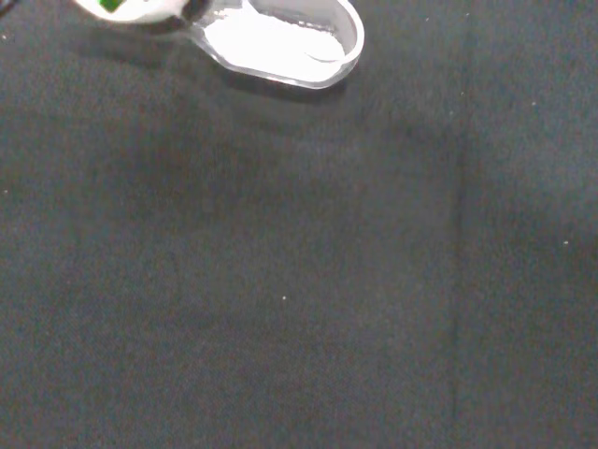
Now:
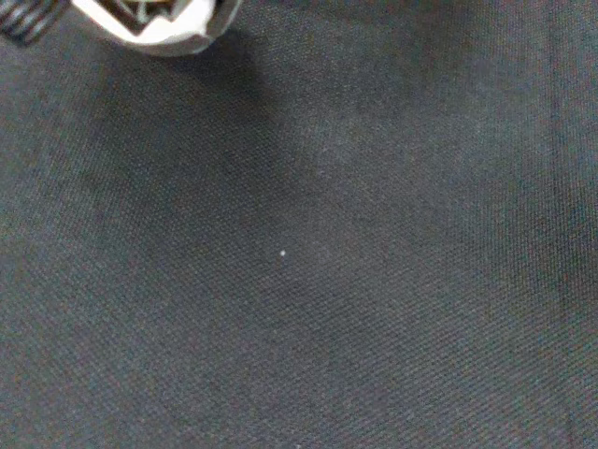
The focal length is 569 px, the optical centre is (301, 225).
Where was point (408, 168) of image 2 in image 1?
[365, 240]
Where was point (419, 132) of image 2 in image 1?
[373, 215]
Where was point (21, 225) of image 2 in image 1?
[134, 282]
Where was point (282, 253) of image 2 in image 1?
[285, 296]
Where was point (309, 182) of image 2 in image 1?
[302, 251]
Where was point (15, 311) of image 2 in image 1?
[133, 332]
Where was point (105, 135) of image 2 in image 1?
[179, 225]
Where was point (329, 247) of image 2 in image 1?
[313, 292]
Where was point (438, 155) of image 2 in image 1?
[385, 230]
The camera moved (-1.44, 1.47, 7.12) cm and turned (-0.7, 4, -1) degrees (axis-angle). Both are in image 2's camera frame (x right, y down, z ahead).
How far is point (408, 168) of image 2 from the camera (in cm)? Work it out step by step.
Same point in image 1: (365, 240)
Lens distortion: small
Without the rotation = (365, 240) rotated by (0.7, -4, 1) degrees = (325, 234)
Disparity in x = 325 - 408 = -83 px
Pixels from centre = 325 - 301 = 24 px
Depth = (focal length · move right - pixels from centre · move ahead) / disparity = (569 · (-1.44) - 24 · 7.12) / (-83) = (-819.36 - 170.88) / (-83) = -990.24 / (-83) = 11.9 cm
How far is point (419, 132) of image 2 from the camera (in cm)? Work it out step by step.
Same point in image 1: (373, 215)
Lens distortion: small
Without the rotation = (373, 215) rotated by (0.7, -4, 1) degrees = (333, 209)
Disparity in x = 333 - 419 = -86 px
Pixels from centre = 333 - 301 = 32 px
Depth = (focal length · move right - pixels from centre · move ahead) / disparity = (569 · (-1.44) - 32 · 7.12) / (-86) = (-819.36 - 227.84) / (-86) = -1047.2 / (-86) = 12.2 cm
